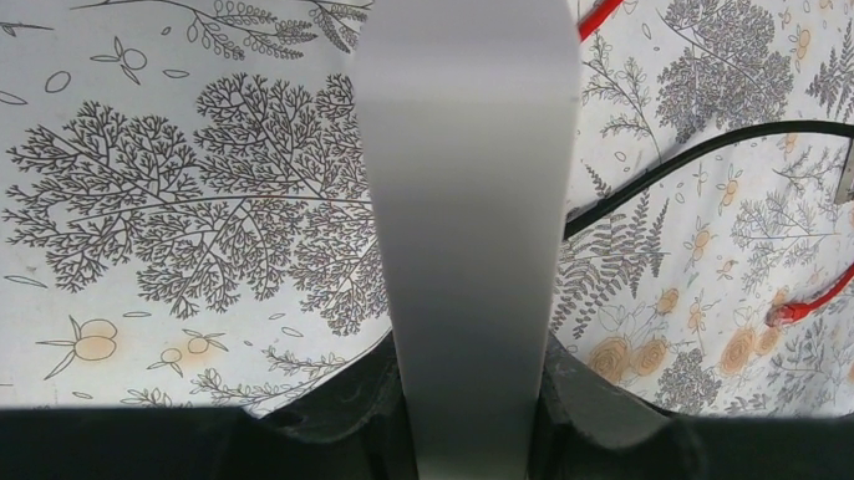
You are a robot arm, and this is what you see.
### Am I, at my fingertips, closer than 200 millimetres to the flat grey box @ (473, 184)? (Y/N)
Y

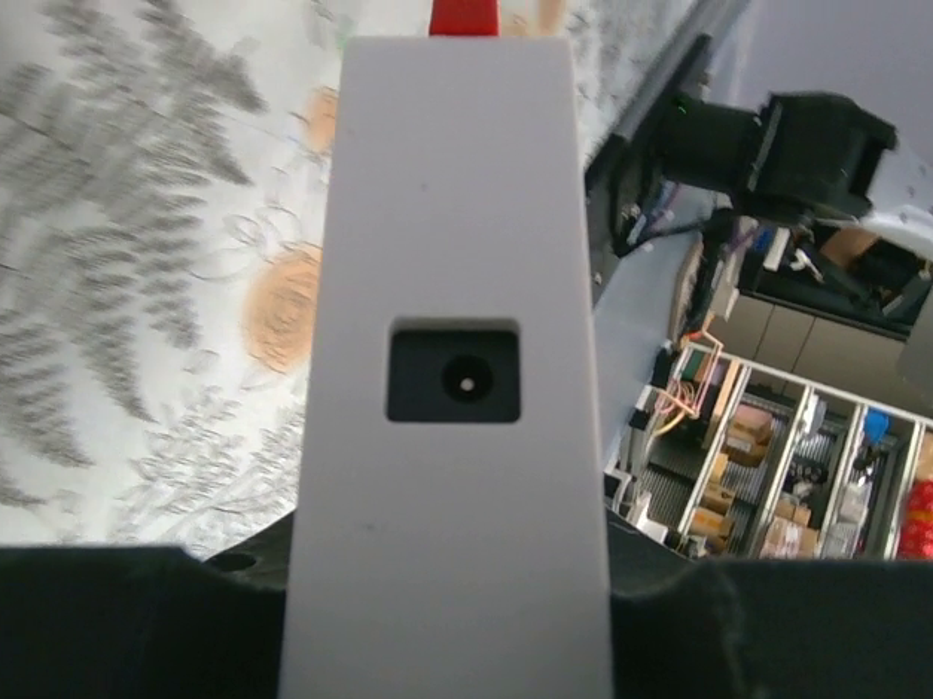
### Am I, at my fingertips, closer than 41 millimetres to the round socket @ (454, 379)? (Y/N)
N

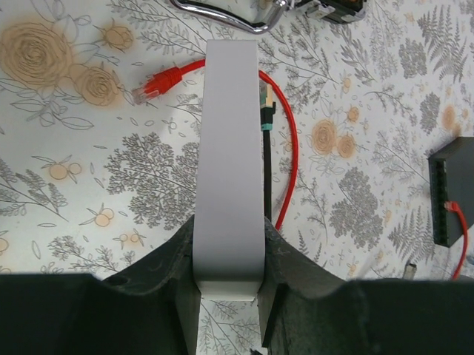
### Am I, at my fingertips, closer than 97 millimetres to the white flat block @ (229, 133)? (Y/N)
Y

